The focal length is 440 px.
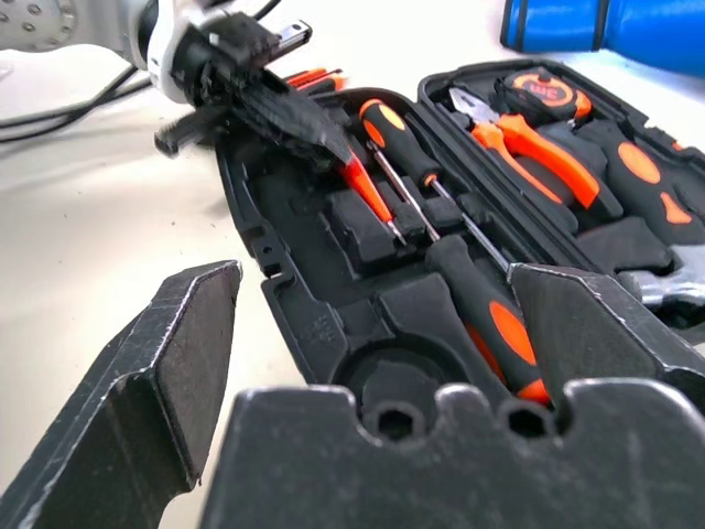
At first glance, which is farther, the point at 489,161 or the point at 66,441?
the point at 489,161

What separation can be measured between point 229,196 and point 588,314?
17.9 cm

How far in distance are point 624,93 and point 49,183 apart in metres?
0.402

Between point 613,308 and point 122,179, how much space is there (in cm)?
26.1

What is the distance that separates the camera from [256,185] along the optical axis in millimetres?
242

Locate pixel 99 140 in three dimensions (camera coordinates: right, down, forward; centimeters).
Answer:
(-15.8, -7.9, 27.8)

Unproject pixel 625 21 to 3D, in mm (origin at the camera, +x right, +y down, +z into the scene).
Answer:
(212, -184, 328)

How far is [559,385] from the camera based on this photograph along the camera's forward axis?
0.271 ft

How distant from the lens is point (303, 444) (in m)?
0.047

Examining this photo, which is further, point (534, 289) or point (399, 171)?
point (399, 171)

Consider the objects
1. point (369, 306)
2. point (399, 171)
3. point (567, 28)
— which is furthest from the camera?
point (567, 28)

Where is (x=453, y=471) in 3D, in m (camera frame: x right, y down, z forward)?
(0.011, 0.021, 0.044)

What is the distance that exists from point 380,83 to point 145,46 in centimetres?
17.0

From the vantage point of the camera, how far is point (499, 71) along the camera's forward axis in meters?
0.308

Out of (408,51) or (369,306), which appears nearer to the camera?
(369,306)

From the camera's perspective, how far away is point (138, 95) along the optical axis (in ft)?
1.019

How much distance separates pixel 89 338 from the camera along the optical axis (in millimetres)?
186

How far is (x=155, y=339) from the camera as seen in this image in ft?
0.206

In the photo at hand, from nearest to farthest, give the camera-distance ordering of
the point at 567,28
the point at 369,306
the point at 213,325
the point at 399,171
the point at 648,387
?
the point at 648,387, the point at 213,325, the point at 369,306, the point at 399,171, the point at 567,28

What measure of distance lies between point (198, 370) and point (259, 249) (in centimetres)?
12.8

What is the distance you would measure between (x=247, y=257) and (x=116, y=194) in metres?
0.093

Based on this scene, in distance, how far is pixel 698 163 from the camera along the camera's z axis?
0.804 feet

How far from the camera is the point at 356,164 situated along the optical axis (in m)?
0.234
